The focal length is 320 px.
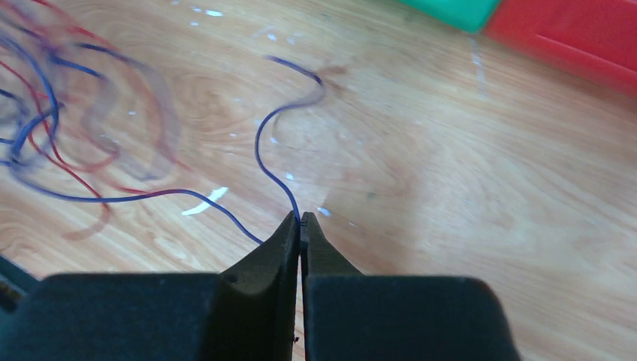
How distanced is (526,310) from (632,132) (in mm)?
89

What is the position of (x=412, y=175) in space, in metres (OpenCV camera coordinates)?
(0.048, -0.002, 0.158)

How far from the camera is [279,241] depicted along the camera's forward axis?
0.107 m

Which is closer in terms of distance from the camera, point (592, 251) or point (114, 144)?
point (592, 251)

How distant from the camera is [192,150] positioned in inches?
7.42

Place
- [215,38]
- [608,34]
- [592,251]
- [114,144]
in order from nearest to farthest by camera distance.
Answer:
[608,34]
[592,251]
[215,38]
[114,144]

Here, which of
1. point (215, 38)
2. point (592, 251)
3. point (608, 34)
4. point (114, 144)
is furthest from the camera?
point (114, 144)

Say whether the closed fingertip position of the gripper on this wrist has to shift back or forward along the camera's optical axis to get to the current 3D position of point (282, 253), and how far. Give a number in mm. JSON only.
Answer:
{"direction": "back", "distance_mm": 54}

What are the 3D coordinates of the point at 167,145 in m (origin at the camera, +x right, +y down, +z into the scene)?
(-0.088, -0.020, 0.193)

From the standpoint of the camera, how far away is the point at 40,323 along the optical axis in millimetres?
31

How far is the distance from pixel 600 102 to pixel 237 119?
0.560 ft

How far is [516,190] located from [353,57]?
100mm

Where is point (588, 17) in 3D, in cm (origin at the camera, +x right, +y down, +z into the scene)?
(8.7, -5.1, 10.2)

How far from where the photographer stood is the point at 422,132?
0.511 feet

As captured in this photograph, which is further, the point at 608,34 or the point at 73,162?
the point at 73,162

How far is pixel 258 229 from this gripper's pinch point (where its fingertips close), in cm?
4.2

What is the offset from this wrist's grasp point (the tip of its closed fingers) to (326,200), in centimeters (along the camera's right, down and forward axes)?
(1.2, -0.8, 2.1)

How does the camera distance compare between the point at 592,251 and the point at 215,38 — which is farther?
the point at 215,38

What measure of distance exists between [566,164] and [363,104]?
3.72 inches

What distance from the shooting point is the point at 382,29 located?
157 millimetres

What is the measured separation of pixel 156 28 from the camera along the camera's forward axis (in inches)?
7.44

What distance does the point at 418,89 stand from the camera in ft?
0.509

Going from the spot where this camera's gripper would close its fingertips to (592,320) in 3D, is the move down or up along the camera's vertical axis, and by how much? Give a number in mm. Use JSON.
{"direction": "down", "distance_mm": 44}

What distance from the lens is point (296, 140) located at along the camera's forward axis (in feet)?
0.565

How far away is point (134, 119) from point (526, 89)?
0.213 m

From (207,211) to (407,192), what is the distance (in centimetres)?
11.3

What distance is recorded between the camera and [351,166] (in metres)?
0.166
